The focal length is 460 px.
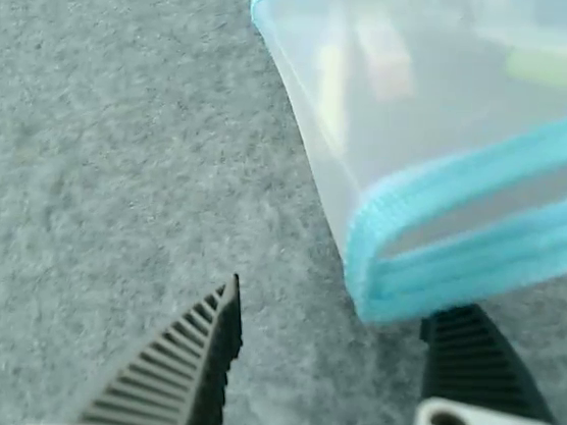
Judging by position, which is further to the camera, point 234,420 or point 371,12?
point 371,12

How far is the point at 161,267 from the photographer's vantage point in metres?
0.209

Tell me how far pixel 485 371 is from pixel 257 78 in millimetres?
182

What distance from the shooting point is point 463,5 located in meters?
0.223

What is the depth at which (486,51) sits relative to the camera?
210mm

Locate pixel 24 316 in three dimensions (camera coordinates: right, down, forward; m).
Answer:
(-0.118, 0.048, 0.214)

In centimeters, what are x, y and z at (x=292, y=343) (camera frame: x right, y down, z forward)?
(0.4, 5.3, 18.6)

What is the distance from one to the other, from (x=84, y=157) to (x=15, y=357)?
9.9 centimetres

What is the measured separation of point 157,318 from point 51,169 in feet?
0.331

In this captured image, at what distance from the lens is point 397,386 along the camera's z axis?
0.174 m

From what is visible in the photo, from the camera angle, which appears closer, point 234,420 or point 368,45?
point 234,420

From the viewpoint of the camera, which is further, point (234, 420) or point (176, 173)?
point (176, 173)

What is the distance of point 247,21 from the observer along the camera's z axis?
0.815 ft

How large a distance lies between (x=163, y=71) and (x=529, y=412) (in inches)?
8.96

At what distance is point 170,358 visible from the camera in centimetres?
9.4

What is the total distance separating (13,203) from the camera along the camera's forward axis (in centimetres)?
23.7

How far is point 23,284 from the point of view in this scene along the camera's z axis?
22.0 centimetres

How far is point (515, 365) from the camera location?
9.1 centimetres

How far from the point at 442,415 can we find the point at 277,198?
14.2 cm

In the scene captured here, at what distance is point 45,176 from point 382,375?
0.189 metres

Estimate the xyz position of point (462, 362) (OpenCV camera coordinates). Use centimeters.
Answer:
(3.6, 3.0, 9.3)
